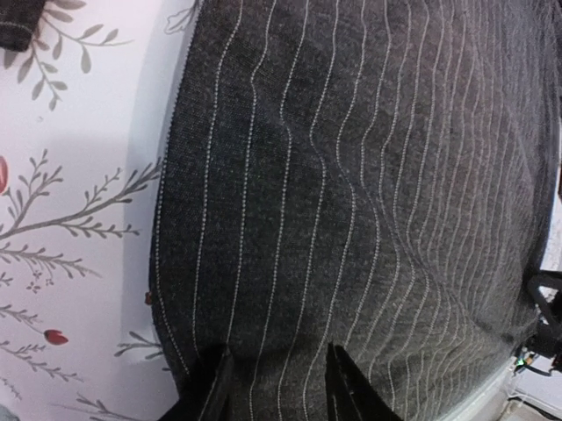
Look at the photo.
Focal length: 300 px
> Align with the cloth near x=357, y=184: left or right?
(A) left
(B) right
B
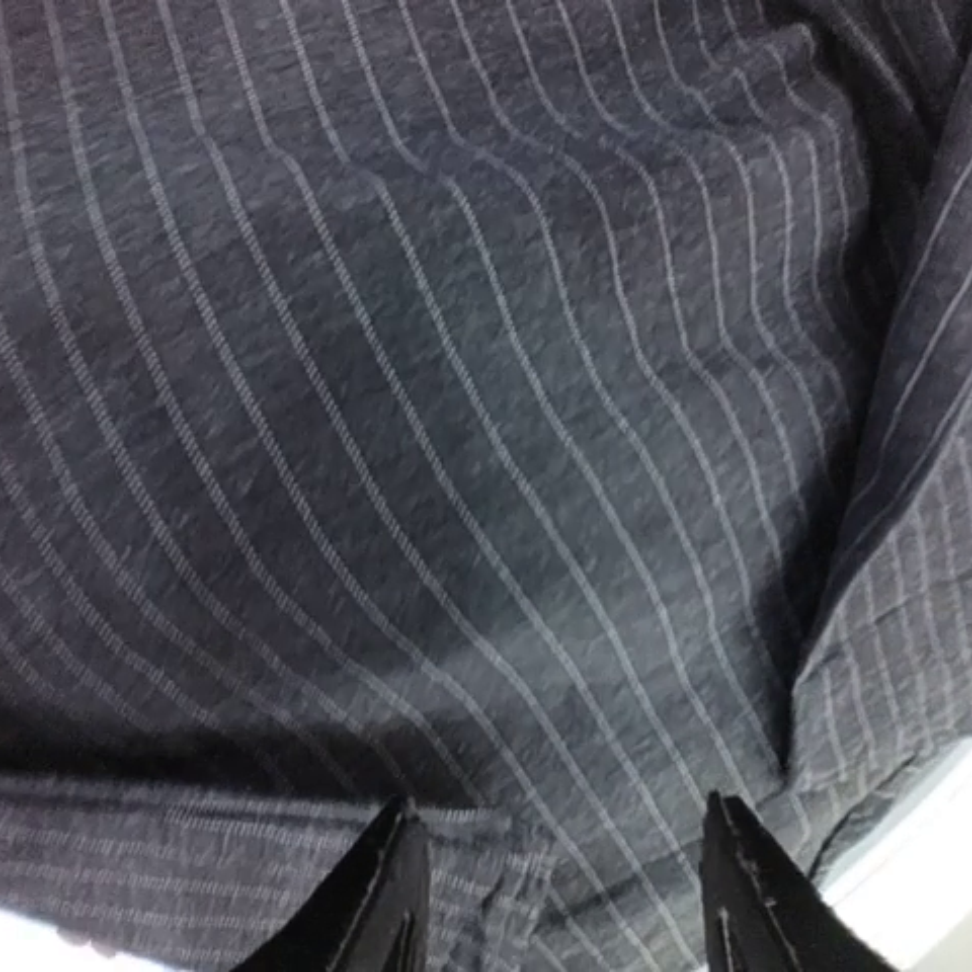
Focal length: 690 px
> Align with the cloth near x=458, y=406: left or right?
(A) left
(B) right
A
